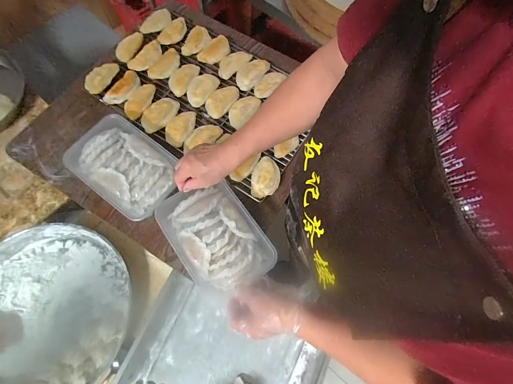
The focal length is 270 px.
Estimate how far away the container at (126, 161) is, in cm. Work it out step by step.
Opposite edges: (85, 133), (165, 198)
Physical size ~ 21.5 cm
Apparent size = sqrt((165 - 85)**2 + (198 - 133)**2) = 103 px
Depth = focal length * physical size / apparent size = 270 * 21.5 / 103 = 56.4 cm
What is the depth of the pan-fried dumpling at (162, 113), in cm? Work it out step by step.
Opposite edges: (146, 132), (177, 101)
Physical size ~ 10.2 cm
Apparent size = sqrt((177 - 146)**2 + (132 - 101)**2) = 44 px
Depth = focal length * physical size / apparent size = 270 * 10.2 / 44 = 62.6 cm
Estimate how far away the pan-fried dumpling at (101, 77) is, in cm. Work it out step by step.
Opposite edges: (88, 91), (116, 63)
Physical size ~ 9.6 cm
Apparent size = sqrt((116 - 88)**2 + (91 - 63)**2) = 40 px
Depth = focal length * physical size / apparent size = 270 * 9.6 / 40 = 64.8 cm
